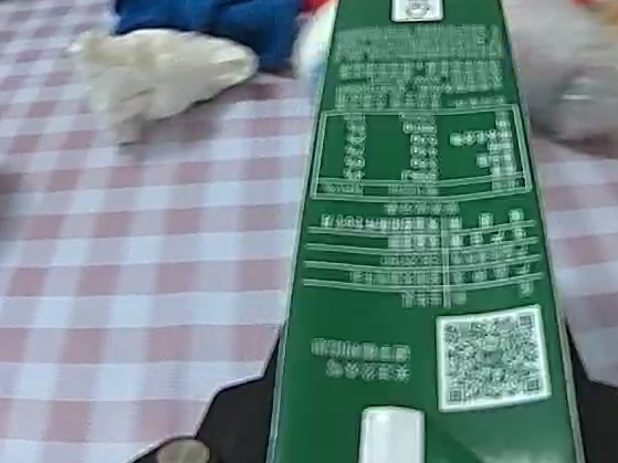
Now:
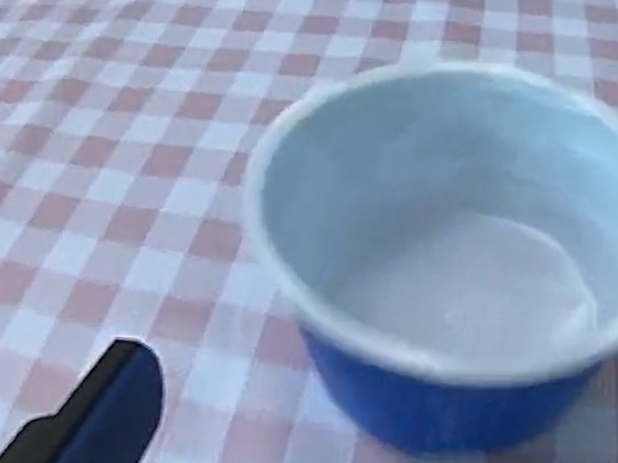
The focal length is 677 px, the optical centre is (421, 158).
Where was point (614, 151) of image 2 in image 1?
out of view
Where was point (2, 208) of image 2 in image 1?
out of view
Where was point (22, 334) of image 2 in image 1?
out of view
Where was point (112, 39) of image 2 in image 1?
out of view
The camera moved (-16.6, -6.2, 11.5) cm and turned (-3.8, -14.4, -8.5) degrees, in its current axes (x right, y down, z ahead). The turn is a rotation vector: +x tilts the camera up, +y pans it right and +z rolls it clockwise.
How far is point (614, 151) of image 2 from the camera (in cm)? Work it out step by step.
Same point in image 1: out of view, so can't triangulate
Estimated depth ≈ 14.1 cm
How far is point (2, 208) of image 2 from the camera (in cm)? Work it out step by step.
Same point in image 1: out of view, so can't triangulate
Estimated depth ≈ 18.7 cm
